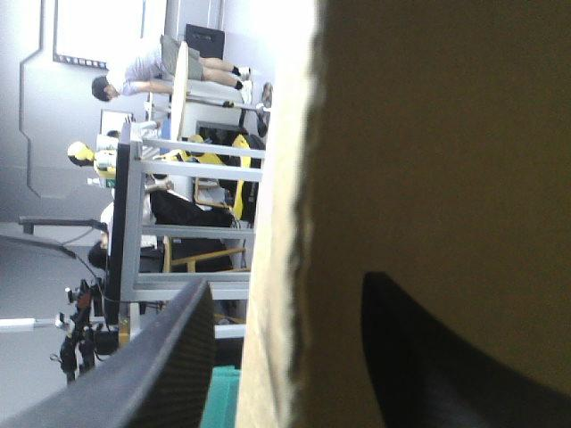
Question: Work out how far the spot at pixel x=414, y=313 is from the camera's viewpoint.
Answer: 9.3 centimeters.

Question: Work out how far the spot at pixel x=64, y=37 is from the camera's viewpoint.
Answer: 548.4 centimeters.

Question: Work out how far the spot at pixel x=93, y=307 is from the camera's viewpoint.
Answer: 226.4 centimeters.

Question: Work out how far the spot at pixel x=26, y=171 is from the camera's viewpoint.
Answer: 555.8 centimeters.

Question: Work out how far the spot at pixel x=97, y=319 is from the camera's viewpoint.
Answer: 223.2 centimeters.

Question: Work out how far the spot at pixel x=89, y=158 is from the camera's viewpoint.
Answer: 344.0 centimeters.

